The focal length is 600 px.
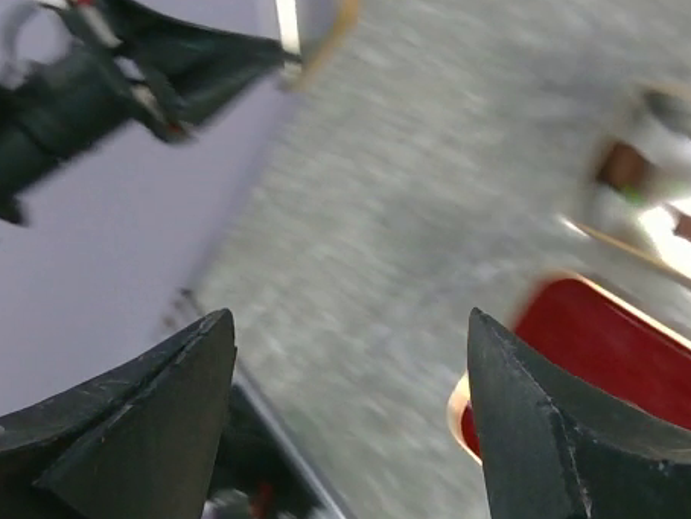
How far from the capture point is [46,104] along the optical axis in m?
0.356

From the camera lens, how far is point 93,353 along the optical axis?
83.5cm

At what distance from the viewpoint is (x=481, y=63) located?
598 mm

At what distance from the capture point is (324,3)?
34.0cm

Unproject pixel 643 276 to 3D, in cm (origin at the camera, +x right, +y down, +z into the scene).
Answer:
(22.4, 1.3, 44.1)

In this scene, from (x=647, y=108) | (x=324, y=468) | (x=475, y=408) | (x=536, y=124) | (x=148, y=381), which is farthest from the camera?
(x=324, y=468)

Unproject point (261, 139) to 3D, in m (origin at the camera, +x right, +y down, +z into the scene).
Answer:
(-0.114, -0.163, 0.815)

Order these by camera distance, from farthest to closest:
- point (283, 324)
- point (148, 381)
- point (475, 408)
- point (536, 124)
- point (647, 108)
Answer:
point (283, 324) > point (536, 124) > point (647, 108) > point (475, 408) > point (148, 381)

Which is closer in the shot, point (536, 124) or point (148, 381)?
point (148, 381)

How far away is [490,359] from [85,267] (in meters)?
0.744

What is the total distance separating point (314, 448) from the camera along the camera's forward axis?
628 mm

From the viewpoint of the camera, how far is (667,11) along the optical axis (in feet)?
1.559

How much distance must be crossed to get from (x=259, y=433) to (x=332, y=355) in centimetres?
12.8

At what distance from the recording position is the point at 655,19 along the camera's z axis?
0.481 metres

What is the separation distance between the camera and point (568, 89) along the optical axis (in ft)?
1.710

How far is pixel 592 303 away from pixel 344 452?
11.26 inches

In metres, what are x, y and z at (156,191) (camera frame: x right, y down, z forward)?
(-0.241, -0.087, 0.770)

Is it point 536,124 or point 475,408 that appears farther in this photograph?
point 536,124

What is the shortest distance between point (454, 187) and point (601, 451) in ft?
1.744

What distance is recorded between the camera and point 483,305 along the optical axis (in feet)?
1.736

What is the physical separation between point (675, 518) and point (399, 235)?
1.872ft

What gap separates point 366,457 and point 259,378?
7.43 inches

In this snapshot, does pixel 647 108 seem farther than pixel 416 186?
No
